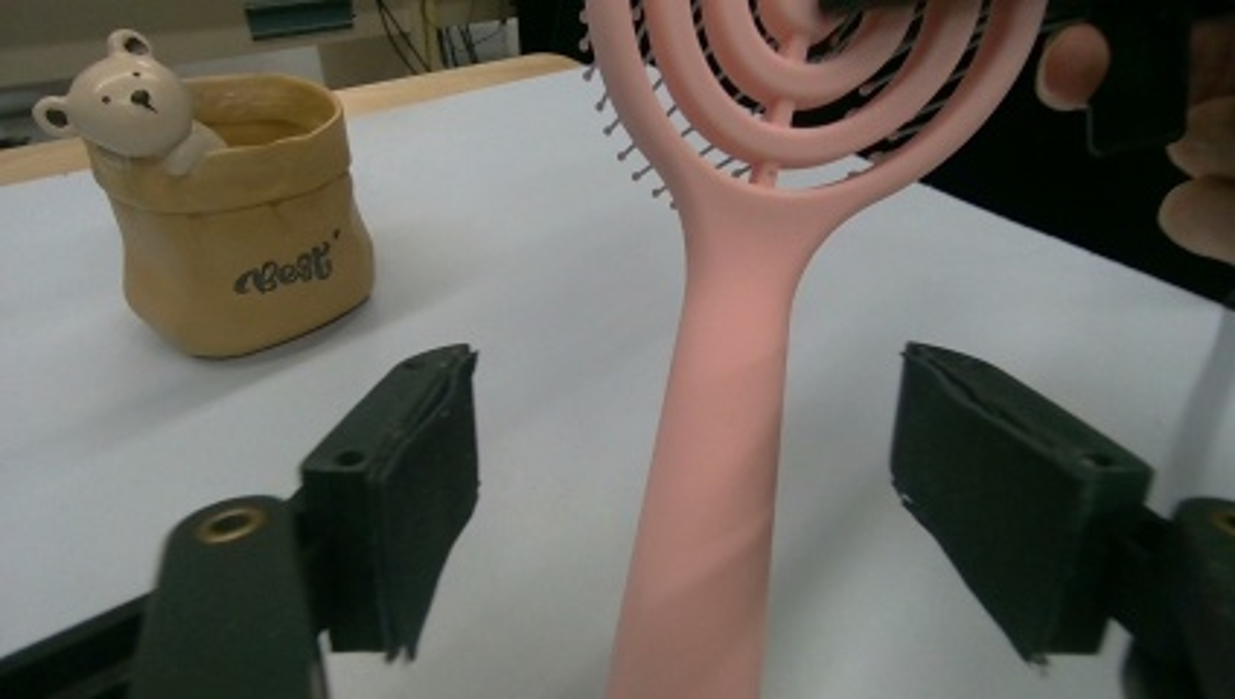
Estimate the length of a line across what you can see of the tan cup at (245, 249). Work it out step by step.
Actual span ~ 10.1 cm
Endpoints: (201, 78), (271, 346)
Span in the image = sqrt((271 - 201)**2 + (346 - 78)**2) = 277 px
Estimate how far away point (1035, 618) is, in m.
0.072
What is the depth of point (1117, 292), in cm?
32.6
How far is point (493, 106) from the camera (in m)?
0.435
